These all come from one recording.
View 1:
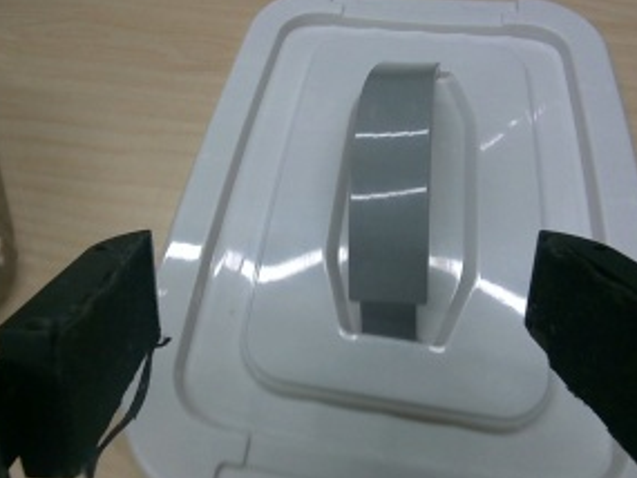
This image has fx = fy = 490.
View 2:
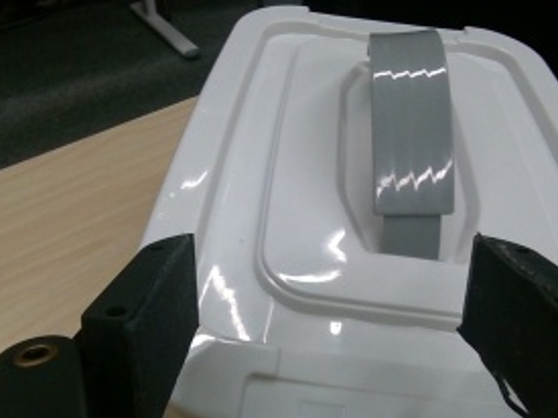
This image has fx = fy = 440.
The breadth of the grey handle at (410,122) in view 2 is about 1.0 inches.
